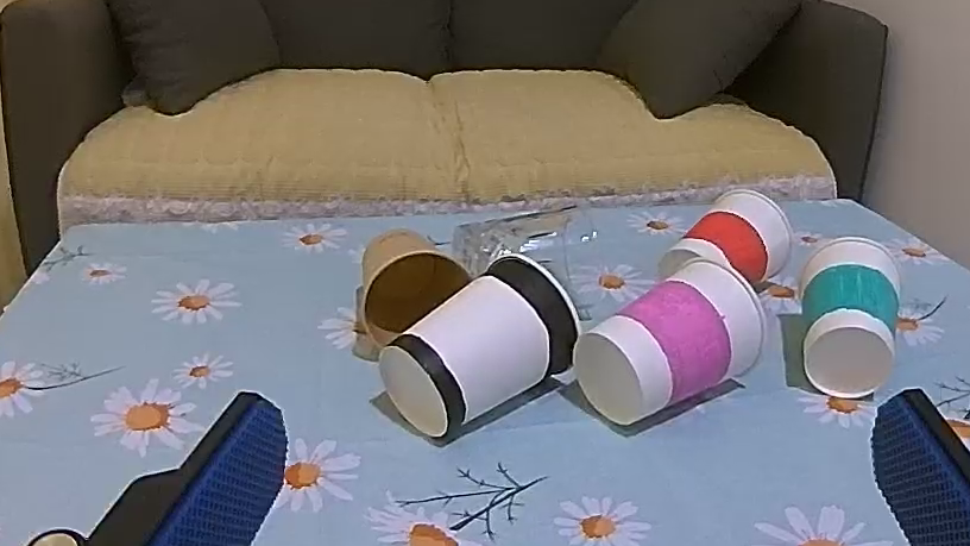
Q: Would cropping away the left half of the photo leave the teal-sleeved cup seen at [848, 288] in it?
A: yes
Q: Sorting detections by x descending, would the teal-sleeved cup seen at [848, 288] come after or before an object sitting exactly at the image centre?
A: before
